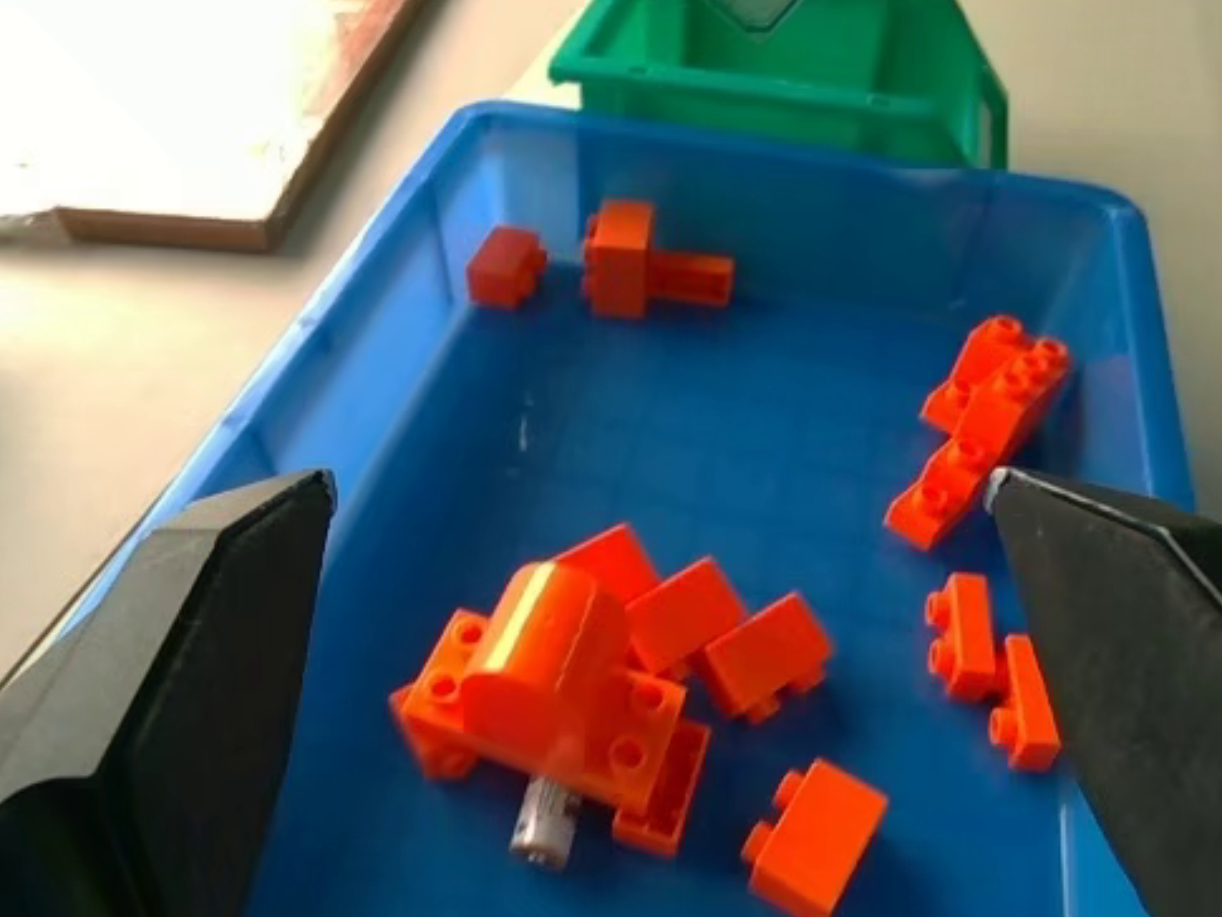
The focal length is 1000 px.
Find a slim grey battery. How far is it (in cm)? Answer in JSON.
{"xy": [540, 817], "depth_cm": 22.2}
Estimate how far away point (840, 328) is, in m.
0.353
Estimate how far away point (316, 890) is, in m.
0.224
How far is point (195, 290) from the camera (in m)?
0.379
